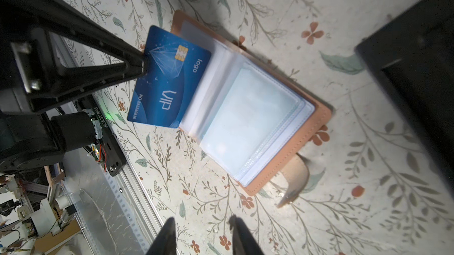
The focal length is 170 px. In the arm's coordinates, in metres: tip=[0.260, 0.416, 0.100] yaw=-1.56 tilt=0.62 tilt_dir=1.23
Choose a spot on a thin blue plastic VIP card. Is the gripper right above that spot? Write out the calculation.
Thin blue plastic VIP card: pixel (165, 88)
Going straight down, the gripper lands at: (256, 169)
Gap right in the picture ≈ -0.069 m
Gap up in the picture ≈ 0.069 m
Picture right, in the arm's axes = (cos(yaw), sin(yaw)) = (cos(-1.56), sin(-1.56)) = (0.011, -1.000)
Picture up, in the arm's axes = (-sin(yaw), cos(yaw)) = (1.000, 0.011)
Move = gap right × picture right + gap up × picture up = -0.069 × (0.011, -1.000) + 0.069 × (1.000, 0.011) = (0.068, 0.070) m
New position = tip + move = (0.260, 0.416) + (0.068, 0.070) = (0.328, 0.486) m
Distance to move = √(0.068² + 0.070²) = 0.098 m
Lined up (within 0.02 m)? 0.098 ≥ 0.02, so no
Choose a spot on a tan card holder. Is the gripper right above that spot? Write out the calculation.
Tan card holder: pixel (187, 28)
Going straight down, the gripper lands at: (256, 169)
Gap right in the picture ≈ -0.082 m
Gap up in the picture ≈ 0.123 m
Picture right, in the arm's axes = (cos(yaw), sin(yaw)) = (cos(-1.56), sin(-1.56)) = (0.011, -1.000)
Picture up, in the arm's axes = (-sin(yaw), cos(yaw)) = (1.000, 0.011)
Move = gap right × picture right + gap up × picture up = -0.082 × (0.011, -1.000) + 0.123 × (1.000, 0.011) = (0.122, 0.083) m
New position = tip + move = (0.260, 0.416) + (0.122, 0.083) = (0.382, 0.499) m
Distance to move = √(0.122² + 0.083²) = 0.148 m
Lined up (within 0.02 m)? 0.148 ≥ 0.02, so no
